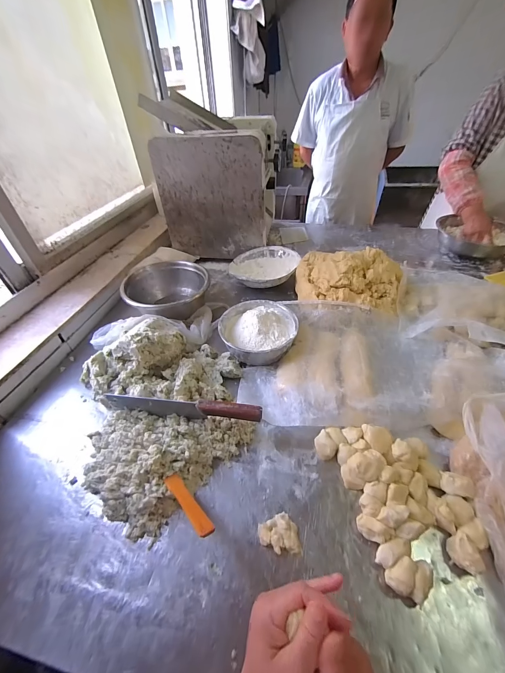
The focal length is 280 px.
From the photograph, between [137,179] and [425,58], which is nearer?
[137,179]

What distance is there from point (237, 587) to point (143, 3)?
171.5cm

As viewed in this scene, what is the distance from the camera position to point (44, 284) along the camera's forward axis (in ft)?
2.572

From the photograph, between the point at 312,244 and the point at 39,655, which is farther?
the point at 312,244

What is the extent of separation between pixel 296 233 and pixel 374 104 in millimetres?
664

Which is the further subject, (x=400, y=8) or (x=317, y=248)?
(x=400, y=8)

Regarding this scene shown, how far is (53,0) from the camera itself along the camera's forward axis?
74.2 cm

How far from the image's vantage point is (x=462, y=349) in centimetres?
65.0

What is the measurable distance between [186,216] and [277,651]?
102.3 cm

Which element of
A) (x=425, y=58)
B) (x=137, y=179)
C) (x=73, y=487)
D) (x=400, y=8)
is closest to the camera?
(x=73, y=487)

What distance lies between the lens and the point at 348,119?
124.4 centimetres

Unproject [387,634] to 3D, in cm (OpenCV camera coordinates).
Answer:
(17.3, 38.2, 35.6)

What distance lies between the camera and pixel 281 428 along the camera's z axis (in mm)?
573

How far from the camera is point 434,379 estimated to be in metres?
0.593

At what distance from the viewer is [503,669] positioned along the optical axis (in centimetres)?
33.5

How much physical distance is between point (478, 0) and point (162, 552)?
2922mm

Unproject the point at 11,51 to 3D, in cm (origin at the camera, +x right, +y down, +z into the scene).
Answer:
(-56.7, -67.1, 65.2)

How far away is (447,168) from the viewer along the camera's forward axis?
1065mm

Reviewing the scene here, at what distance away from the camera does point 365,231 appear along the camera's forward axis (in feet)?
3.868

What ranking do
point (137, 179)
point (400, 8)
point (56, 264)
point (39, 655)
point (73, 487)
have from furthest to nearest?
point (400, 8)
point (137, 179)
point (56, 264)
point (73, 487)
point (39, 655)

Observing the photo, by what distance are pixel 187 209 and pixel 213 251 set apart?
0.165 metres

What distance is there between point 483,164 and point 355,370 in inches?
42.21

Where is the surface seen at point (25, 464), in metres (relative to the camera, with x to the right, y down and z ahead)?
(-0.440, 0.247, 0.536)
